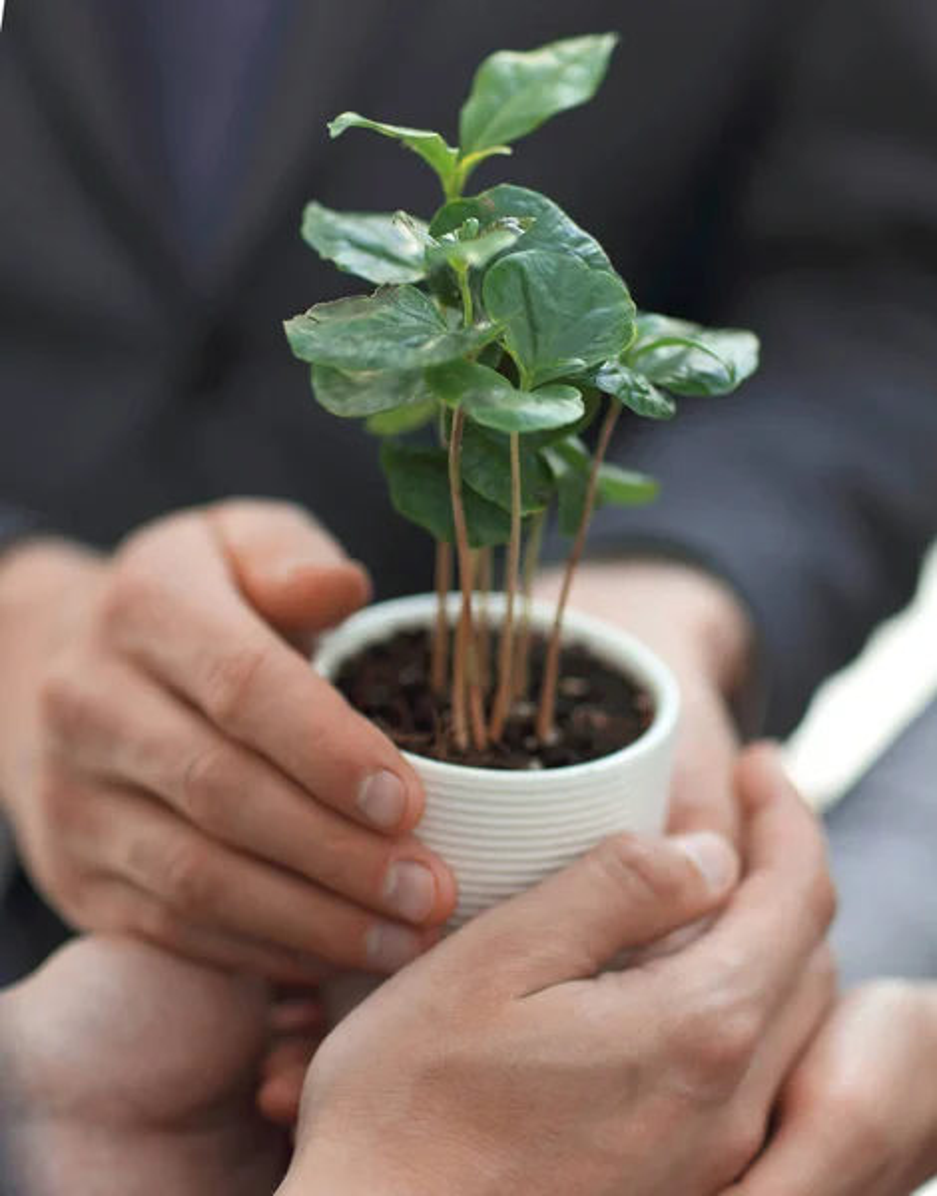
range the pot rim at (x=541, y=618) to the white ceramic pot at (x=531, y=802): 8 centimetres
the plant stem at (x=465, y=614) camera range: 40 centimetres
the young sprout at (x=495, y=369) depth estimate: 36 centimetres
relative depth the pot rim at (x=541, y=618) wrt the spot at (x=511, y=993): 8 centimetres
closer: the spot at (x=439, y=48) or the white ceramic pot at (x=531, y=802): the white ceramic pot at (x=531, y=802)
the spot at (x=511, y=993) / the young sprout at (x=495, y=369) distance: 12 centimetres
